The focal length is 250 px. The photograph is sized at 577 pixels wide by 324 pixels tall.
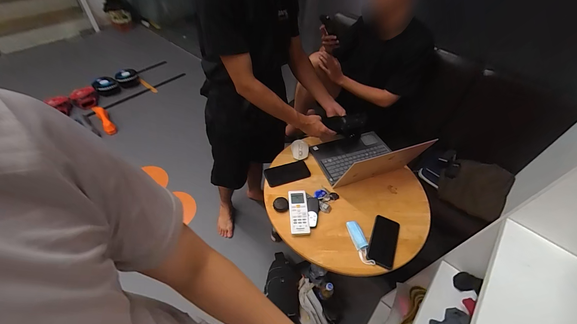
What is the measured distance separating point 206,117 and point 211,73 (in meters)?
0.262

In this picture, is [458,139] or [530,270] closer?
[530,270]

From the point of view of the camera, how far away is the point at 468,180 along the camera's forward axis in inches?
54.39

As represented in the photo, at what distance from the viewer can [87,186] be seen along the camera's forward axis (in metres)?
0.200

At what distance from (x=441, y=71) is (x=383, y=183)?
73.0cm

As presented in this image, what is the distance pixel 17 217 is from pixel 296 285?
1.351 m

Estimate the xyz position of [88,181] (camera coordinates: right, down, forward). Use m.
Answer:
(-0.158, 0.016, 0.201)

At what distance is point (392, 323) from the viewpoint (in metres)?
1.030

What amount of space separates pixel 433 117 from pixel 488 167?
0.431 m

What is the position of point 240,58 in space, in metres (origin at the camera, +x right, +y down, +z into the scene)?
(-0.146, -0.316, 0.772)

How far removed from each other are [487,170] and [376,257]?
43.18 inches

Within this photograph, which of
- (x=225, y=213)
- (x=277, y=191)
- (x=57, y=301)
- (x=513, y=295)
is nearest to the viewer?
(x=57, y=301)

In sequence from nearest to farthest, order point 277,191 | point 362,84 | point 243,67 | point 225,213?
point 243,67, point 277,191, point 362,84, point 225,213

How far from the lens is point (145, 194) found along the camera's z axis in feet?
0.915

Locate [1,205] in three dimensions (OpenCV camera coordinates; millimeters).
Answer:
(-177, 27, 156)

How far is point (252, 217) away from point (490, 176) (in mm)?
1446

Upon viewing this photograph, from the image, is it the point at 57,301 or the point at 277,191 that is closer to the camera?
the point at 57,301

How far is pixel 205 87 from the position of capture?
99.6cm

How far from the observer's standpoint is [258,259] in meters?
1.562

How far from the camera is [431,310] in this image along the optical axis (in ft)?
2.581

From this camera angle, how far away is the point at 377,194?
932mm

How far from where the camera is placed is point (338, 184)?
0.904 meters

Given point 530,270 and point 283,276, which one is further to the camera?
point 283,276
